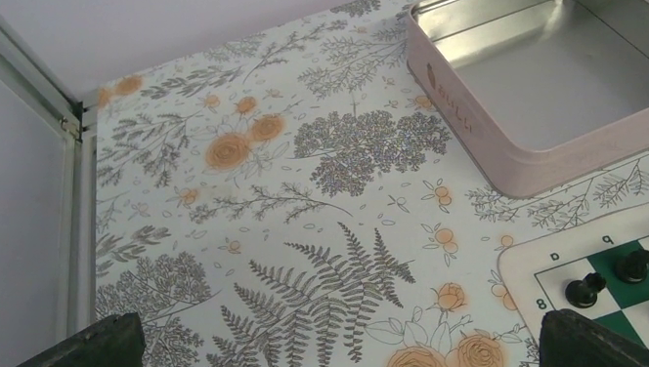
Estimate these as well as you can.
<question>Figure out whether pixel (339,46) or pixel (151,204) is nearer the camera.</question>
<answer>Pixel (151,204)</answer>
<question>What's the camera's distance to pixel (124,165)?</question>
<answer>38.5 centimetres</answer>
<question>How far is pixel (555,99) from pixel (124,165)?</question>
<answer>38.2 centimetres</answer>
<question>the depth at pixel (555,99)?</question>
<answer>35.1 centimetres</answer>
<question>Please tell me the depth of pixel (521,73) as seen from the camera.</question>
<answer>37.2 centimetres</answer>
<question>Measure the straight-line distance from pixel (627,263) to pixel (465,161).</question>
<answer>12.6 centimetres</answer>
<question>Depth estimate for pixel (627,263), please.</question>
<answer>25.6 centimetres</answer>
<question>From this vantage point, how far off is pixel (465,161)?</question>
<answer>33.1 centimetres</answer>
